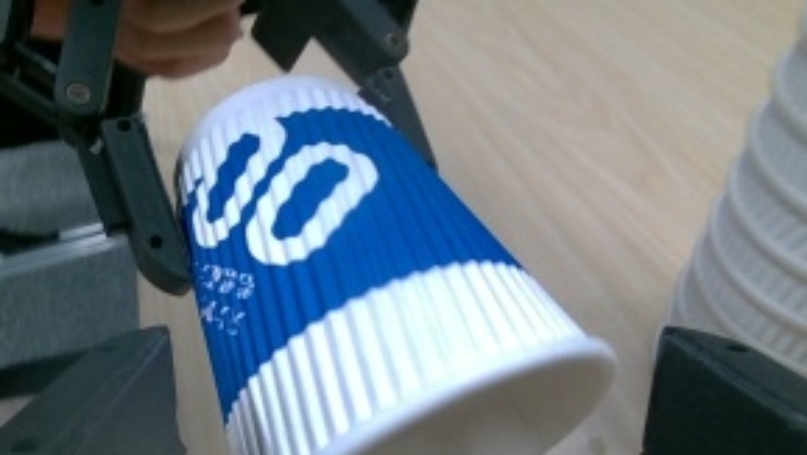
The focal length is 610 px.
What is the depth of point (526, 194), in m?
0.294
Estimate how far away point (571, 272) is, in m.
0.257
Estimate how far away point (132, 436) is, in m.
0.071
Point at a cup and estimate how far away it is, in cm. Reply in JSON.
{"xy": [409, 369], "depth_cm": 8.6}
